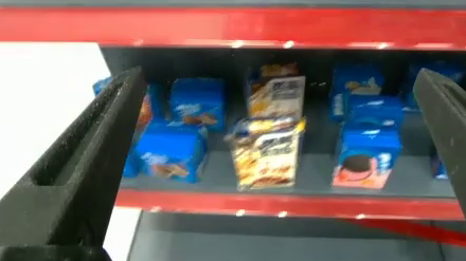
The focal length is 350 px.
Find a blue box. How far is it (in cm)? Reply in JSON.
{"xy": [357, 78], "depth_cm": 66.7}
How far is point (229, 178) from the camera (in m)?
0.677
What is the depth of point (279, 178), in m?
0.633
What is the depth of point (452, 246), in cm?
89.2
